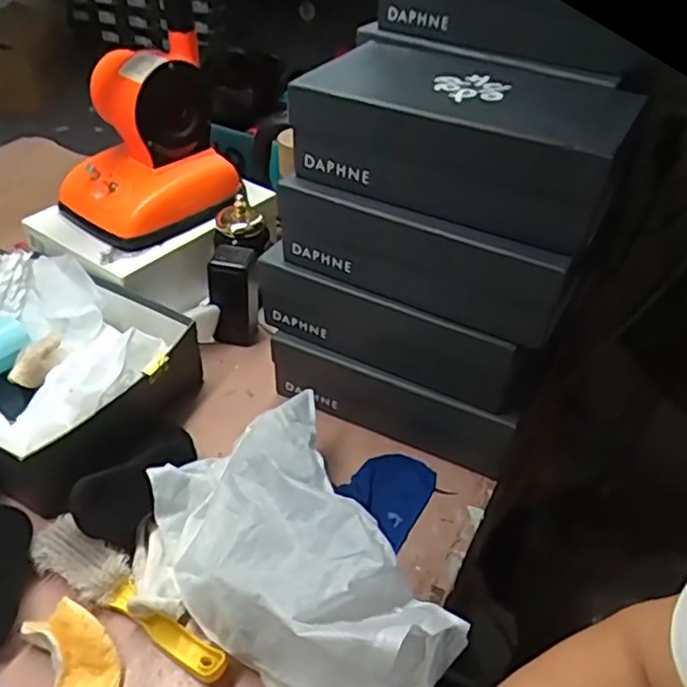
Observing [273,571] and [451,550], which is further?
[451,550]

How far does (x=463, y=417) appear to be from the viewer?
0.69 m

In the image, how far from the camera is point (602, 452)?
3.092ft

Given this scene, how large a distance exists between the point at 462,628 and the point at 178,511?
0.975 ft

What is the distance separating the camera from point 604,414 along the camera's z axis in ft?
3.02

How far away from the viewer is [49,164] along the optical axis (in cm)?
125.5

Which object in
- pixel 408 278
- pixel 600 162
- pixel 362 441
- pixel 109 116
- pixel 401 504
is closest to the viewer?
pixel 600 162

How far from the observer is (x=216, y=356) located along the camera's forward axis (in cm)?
85.8

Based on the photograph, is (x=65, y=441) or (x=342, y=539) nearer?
(x=342, y=539)

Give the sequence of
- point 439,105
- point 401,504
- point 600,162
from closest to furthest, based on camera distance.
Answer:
point 600,162 < point 439,105 < point 401,504

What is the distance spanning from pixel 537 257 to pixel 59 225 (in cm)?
64.7

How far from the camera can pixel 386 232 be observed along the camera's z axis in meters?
0.61

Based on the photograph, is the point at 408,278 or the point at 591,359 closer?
the point at 408,278

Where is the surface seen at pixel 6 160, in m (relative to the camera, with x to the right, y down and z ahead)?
(-0.627, -0.340, 1.197)

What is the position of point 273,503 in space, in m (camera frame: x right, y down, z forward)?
(-0.066, 0.150, 0.602)

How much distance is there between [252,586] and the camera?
51.6cm

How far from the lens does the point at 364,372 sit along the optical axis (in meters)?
0.72

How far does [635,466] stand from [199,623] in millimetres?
675

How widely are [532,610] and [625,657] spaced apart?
61.6 centimetres

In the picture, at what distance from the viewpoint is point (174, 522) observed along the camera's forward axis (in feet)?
2.12

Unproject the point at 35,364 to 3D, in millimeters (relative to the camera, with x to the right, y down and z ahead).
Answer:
(-349, 24, 730)

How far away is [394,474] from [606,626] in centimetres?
34.6

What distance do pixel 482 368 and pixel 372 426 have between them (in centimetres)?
17.9
